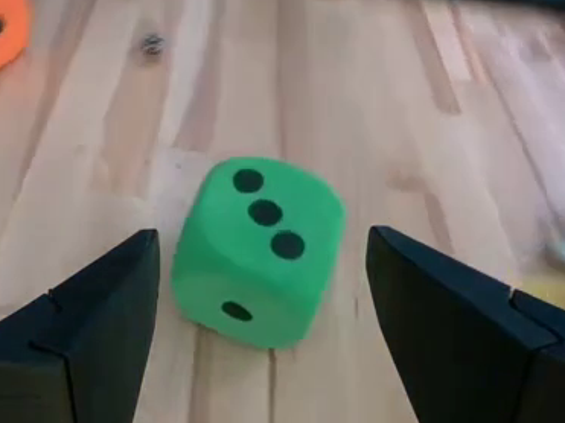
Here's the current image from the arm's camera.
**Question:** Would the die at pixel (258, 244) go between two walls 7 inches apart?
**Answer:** Yes.

